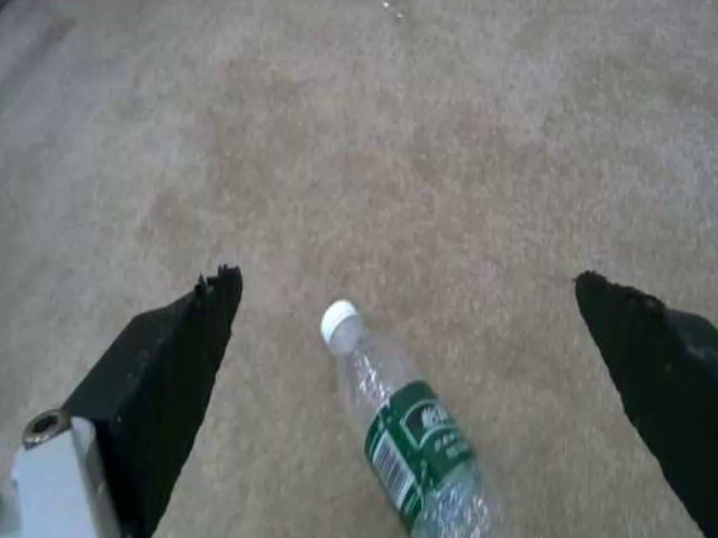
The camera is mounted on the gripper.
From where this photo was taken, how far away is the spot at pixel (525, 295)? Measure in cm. 34
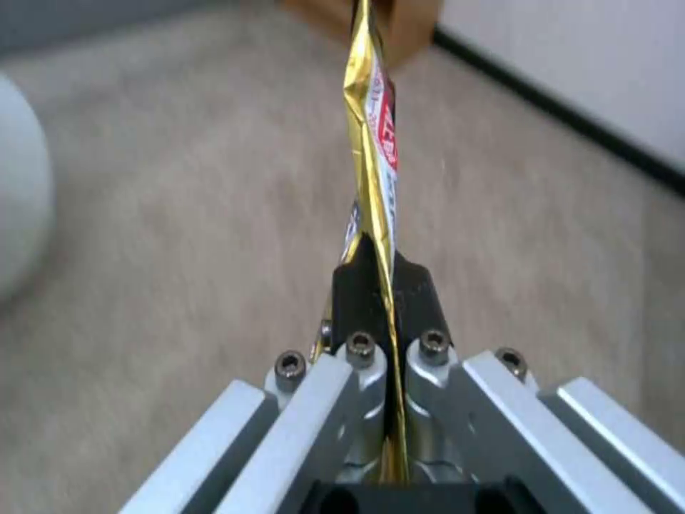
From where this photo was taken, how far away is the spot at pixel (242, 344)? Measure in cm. 45
